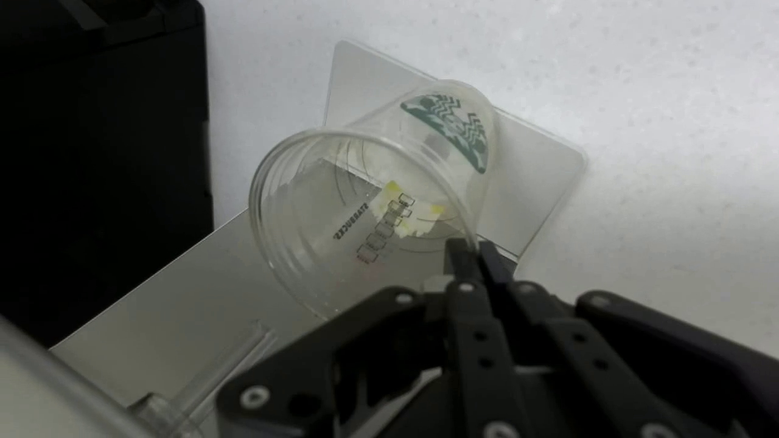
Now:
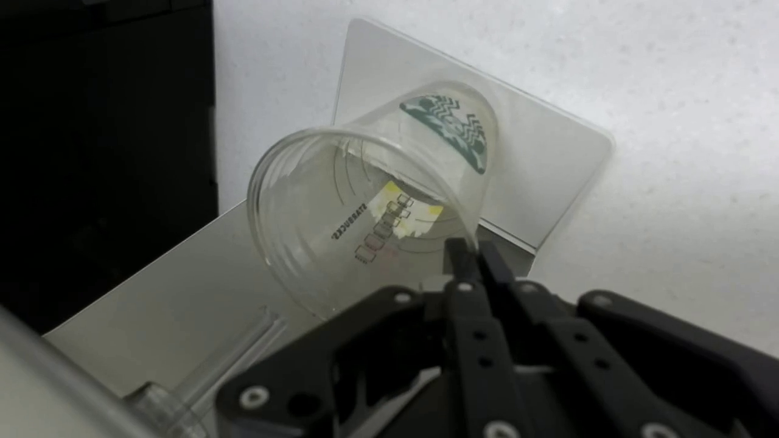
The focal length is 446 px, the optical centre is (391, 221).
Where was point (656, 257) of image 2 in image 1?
[631, 264]
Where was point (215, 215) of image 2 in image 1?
[212, 226]
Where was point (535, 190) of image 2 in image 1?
[516, 201]
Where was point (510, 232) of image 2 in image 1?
[493, 241]
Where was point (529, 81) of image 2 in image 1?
[507, 99]
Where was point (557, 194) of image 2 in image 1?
[536, 206]
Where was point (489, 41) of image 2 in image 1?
[468, 61]
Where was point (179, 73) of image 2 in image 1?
[173, 91]
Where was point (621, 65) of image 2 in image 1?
[591, 85]
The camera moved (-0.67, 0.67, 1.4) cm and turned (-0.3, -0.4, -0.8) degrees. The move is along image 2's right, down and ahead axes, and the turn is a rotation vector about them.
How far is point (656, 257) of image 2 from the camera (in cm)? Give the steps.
Match in image 1: (631, 264)
Lens distortion: small
Corrected for the turn = (631, 264) rotated by (0.3, 0.4, 0.8) degrees = (634, 265)
Shift in x = 634 − 656 = -22 px
Pixels from centre = 634 − 391 = 243 px
Depth = (focal length × move right − pixels from centre × move ahead) ÷ shift = (446 × (-0.67) − 243 × 1.4) ÷ (-22) = (-298.82 − 340.2) ÷ (-22) = -639.02 ÷ (-22) = 29.0 cm
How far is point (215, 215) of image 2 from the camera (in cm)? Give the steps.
Match in image 1: (212, 226)
Lens distortion: small
Corrected for the turn = (212, 226) rotated by (0.3, 0.4, 0.8) degrees = (216, 221)
Shift in y = 221 − 215 = 6 px, too small to triangulate
Estimated depth ≈ 51.5 cm
